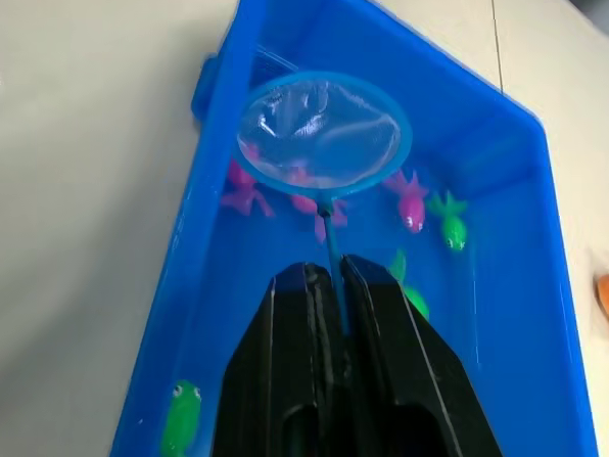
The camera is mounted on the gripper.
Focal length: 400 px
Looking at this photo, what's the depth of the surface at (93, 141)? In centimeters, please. Approx. 17.1 centimeters.
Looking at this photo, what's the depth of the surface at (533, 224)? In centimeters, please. Approx. 22.0 centimeters.
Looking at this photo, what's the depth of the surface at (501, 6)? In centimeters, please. Approx. 46.5 centimeters.
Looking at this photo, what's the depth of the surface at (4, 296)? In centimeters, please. Approx. 13.8 centimeters.
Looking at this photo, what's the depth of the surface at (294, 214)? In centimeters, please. Approx. 19.8 centimeters.
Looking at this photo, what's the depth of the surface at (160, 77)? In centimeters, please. Approx. 19.4 centimeters.
